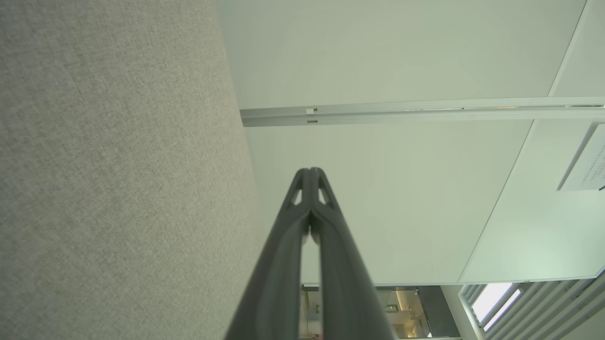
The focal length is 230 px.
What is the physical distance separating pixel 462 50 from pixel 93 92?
2.583 feet

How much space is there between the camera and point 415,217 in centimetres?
93.9

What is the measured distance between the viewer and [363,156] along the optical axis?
81.4 cm

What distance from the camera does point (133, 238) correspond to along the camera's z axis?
0.565 ft

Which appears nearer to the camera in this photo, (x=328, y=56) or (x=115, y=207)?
(x=115, y=207)

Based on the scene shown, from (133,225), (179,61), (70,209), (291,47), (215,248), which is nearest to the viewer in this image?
(70,209)

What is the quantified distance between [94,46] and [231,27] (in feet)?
1.906

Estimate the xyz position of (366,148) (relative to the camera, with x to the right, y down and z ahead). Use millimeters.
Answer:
(208, -42, 797)

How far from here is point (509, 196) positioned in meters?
0.859

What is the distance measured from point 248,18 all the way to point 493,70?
0.707 meters

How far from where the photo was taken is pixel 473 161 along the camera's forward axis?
782mm

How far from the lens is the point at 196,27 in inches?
10.69

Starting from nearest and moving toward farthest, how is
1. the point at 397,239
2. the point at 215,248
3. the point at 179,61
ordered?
1. the point at 179,61
2. the point at 215,248
3. the point at 397,239

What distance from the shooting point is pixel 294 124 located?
778mm

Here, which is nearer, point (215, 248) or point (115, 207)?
point (115, 207)

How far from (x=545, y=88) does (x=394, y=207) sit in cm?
60.0

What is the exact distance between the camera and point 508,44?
60.7 centimetres

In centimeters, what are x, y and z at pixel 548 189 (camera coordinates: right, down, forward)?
(90.9, 10.8, 82.9)

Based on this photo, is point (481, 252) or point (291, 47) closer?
point (291, 47)

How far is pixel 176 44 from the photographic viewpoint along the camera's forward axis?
22.9 cm

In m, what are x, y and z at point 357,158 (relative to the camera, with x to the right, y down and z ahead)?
(0.184, -0.008, 0.820)

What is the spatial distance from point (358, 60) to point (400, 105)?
7.36 inches

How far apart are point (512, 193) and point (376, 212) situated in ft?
1.660
